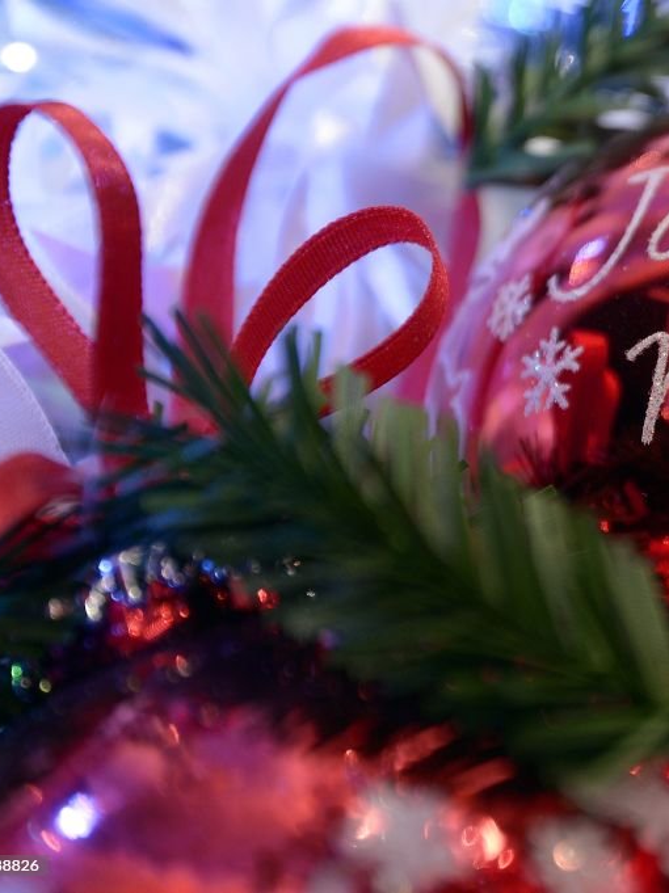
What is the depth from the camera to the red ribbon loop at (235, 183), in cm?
30.7
